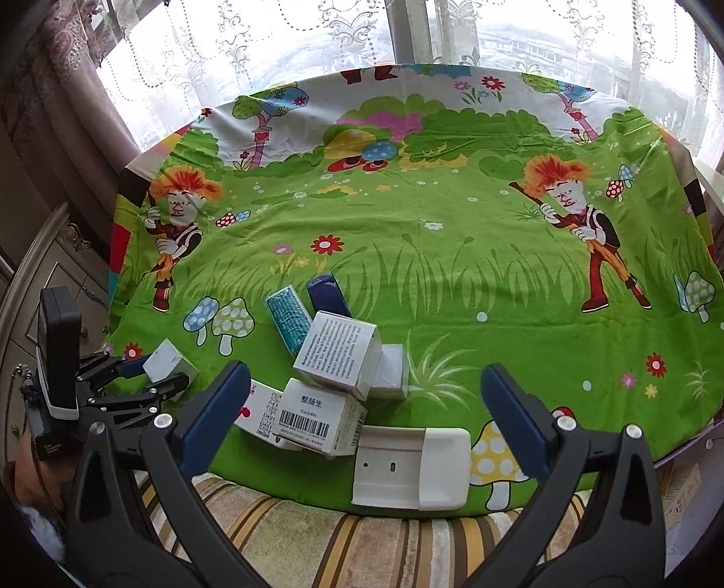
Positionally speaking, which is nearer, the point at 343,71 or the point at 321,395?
the point at 321,395

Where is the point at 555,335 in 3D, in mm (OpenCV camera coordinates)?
(173, 50, 210)

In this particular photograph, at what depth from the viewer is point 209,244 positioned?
358 millimetres

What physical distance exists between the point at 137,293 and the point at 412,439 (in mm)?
385

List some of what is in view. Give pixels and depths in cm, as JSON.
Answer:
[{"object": "red-marked box", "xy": [260, 412], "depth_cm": 18.0}, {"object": "white case", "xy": [410, 468], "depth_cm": 17.2}, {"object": "dark blue box", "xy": [328, 296], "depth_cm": 24.9}, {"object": "barcode box", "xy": [317, 416], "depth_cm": 14.5}, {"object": "white printed box", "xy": [337, 353], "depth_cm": 15.6}, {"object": "teal box", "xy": [288, 319], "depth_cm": 23.8}]

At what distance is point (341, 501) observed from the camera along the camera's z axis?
0.164 metres

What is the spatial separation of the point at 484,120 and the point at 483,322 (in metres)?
0.352

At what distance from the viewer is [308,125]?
43.5 centimetres

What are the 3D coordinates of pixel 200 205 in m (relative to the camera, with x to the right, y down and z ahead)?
(-0.272, -0.123, 0.386)

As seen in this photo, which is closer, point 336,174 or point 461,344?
point 461,344

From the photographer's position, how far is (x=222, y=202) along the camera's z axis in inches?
16.21

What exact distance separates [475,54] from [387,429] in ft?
1.973

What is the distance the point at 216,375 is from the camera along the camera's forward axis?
0.796ft

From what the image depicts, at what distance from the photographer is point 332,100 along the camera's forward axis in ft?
1.441

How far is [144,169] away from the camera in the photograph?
31.6 cm

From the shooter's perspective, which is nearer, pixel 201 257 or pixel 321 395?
pixel 321 395

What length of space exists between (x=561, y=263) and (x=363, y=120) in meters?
0.384

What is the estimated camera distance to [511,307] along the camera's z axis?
236mm
